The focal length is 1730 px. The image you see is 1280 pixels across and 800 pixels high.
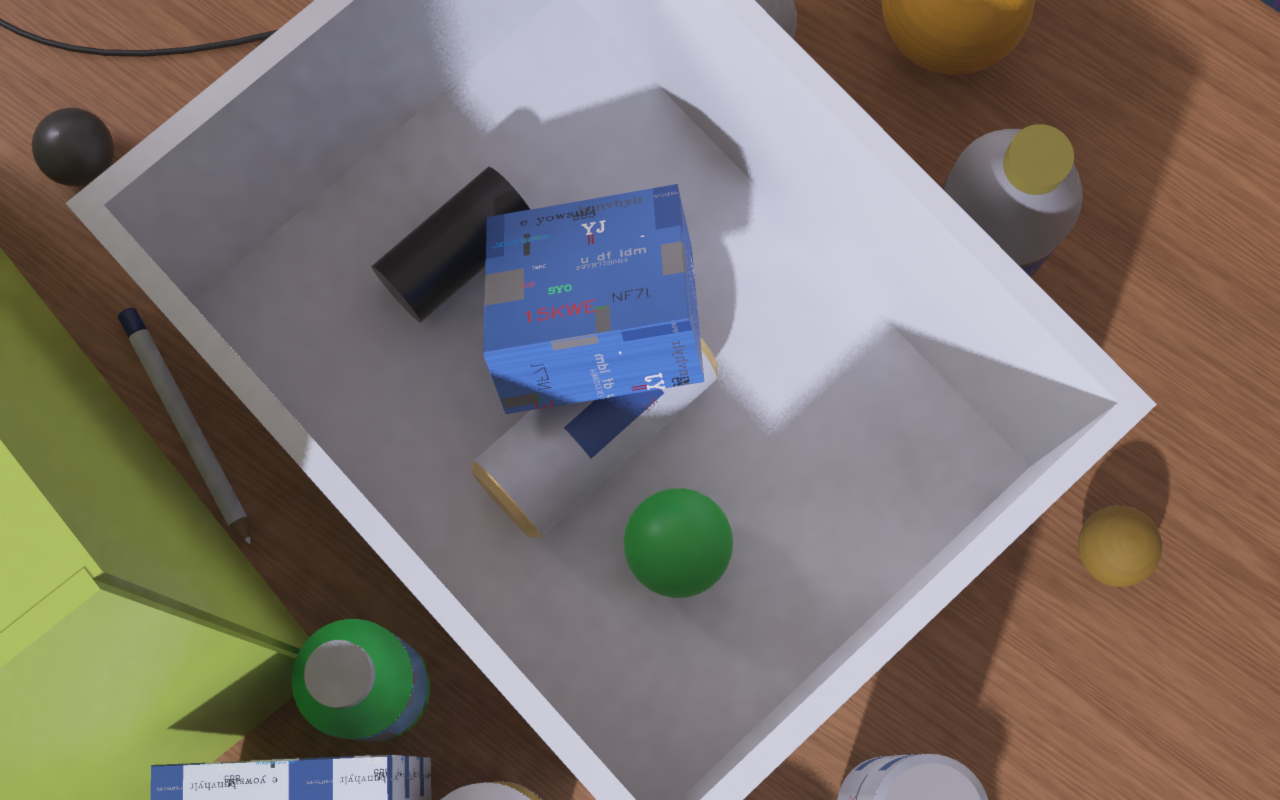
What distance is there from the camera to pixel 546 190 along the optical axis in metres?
0.964

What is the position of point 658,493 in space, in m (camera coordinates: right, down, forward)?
(0.010, 0.048, 0.890)

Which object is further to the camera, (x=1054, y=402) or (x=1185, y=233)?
(x=1185, y=233)

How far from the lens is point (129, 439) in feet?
2.731

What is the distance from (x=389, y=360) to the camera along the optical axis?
94.2 cm

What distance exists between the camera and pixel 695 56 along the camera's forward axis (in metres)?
0.893

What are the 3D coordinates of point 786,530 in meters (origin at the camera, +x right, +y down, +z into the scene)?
(0.079, 0.070, 0.926)

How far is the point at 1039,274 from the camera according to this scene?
961mm

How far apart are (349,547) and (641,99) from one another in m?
0.298

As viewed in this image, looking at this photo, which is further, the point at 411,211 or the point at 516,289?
the point at 411,211

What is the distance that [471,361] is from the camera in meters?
0.943

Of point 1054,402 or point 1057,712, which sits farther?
point 1057,712

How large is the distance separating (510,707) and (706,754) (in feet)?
0.346

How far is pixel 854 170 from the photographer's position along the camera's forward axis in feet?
2.714

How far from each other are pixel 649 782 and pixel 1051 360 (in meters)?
0.302

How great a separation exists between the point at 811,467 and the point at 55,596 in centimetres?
50.1

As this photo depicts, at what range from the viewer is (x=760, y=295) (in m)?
0.953
